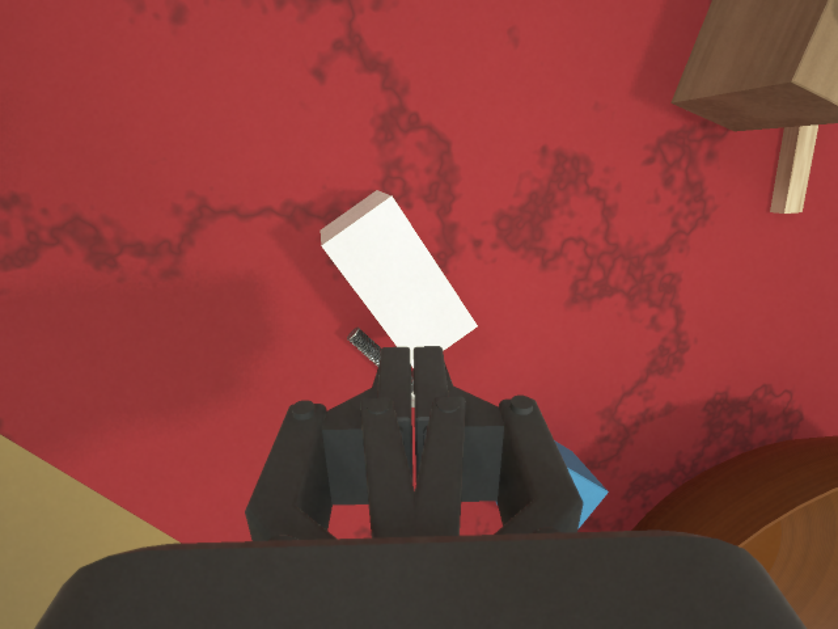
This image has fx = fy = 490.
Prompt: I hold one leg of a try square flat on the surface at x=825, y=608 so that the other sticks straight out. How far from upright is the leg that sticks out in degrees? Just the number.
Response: 32

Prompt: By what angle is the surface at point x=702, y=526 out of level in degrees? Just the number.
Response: 82

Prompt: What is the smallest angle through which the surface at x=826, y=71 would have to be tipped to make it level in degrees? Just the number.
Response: 0

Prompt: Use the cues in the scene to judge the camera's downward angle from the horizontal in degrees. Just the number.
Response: 70

